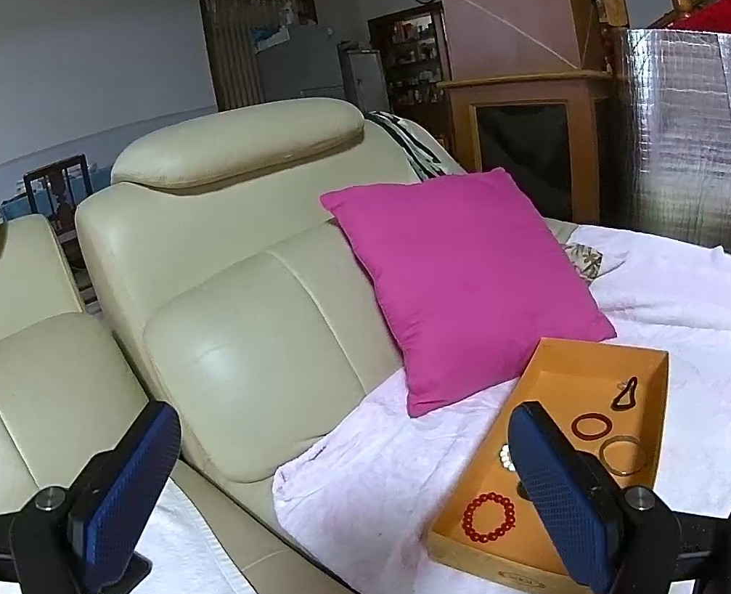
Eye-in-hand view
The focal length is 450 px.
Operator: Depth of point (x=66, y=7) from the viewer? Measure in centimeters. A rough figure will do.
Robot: Approximately 265 cm.
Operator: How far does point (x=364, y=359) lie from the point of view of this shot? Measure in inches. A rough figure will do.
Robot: Approximately 26 in.
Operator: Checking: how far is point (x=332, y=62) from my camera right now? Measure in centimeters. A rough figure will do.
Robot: Approximately 411 cm.
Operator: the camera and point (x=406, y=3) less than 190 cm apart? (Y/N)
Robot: N.
